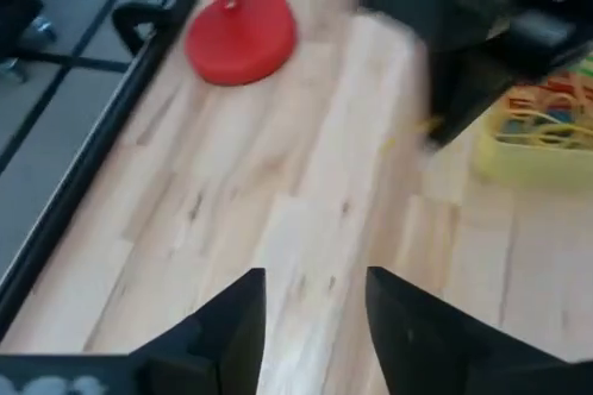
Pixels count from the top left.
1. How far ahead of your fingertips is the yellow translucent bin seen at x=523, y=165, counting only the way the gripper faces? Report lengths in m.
0.223 m
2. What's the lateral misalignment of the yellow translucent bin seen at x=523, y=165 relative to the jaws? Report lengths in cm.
right 19.2 cm
